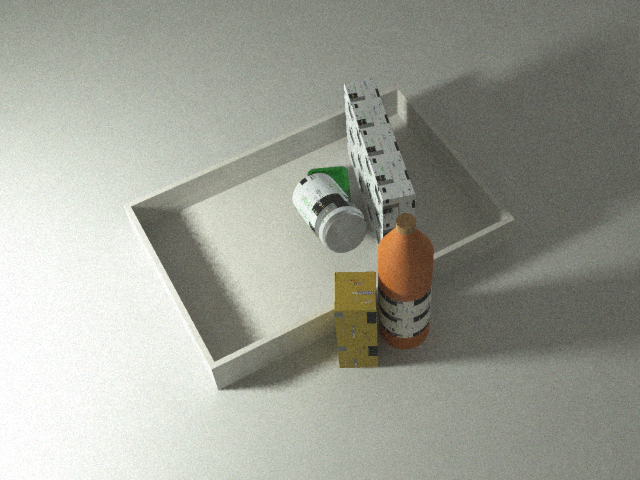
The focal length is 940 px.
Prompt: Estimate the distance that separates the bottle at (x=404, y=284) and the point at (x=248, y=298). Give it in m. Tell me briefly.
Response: Estimated: 0.36m.

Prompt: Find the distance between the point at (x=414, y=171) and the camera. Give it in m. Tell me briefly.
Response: Estimated at 1.86m.

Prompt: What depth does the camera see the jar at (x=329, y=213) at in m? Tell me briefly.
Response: 1.64m.

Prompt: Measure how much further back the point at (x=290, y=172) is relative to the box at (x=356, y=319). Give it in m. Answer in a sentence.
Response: The point at (x=290, y=172) sits 0.39m further back.

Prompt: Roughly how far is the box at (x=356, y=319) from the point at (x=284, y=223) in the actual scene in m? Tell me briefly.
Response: Around 0.38m, point to point.

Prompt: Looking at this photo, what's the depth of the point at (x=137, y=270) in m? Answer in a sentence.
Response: I'd say 1.76m.

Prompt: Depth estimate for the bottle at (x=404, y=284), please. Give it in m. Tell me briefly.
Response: About 1.47m from the camera.

